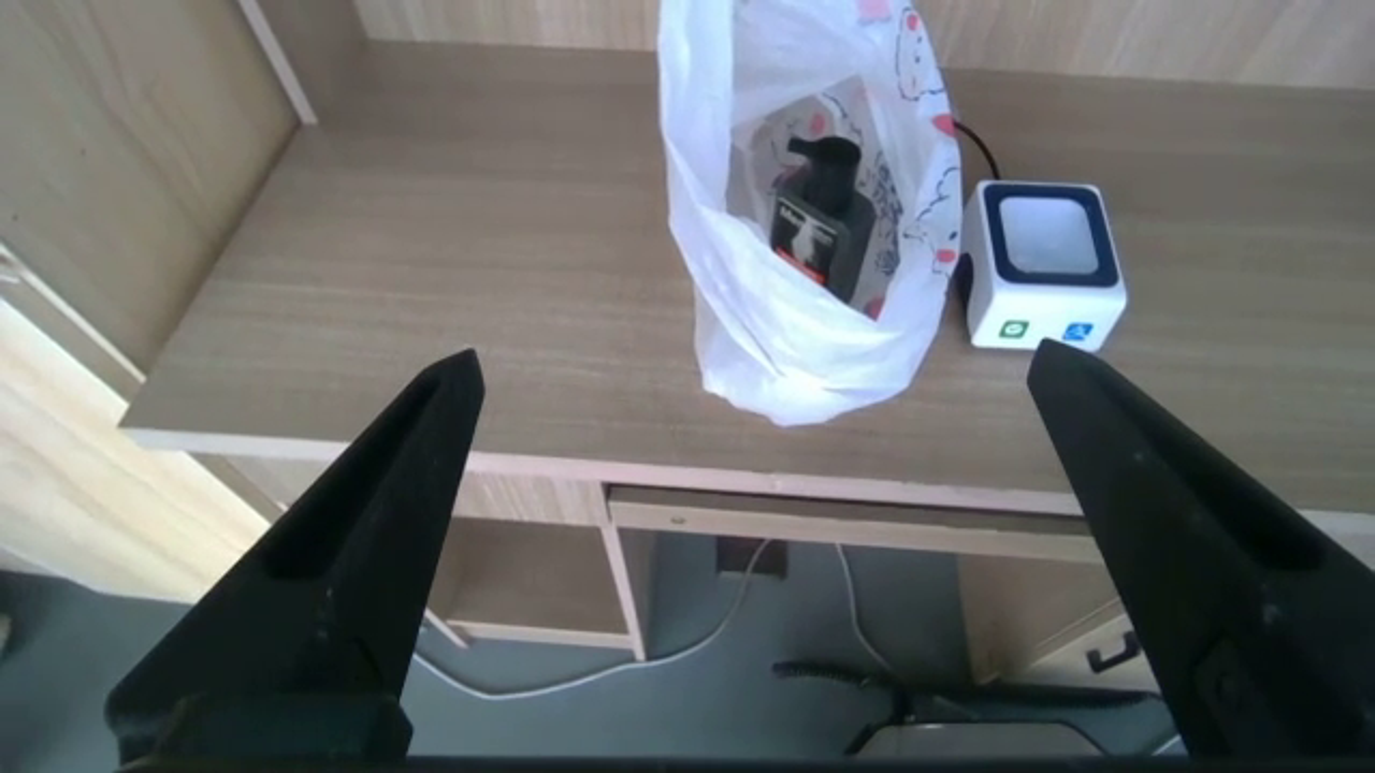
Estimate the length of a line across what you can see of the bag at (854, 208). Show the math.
Real span ≈ 17.3 cm
Opposite edges: (668, 215), (962, 205)
Apparent span = sqrt((962 - 668)^2 + (215 - 205)^2) = 294 px
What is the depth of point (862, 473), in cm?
43.8
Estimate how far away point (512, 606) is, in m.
0.965
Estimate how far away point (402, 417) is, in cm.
10.5
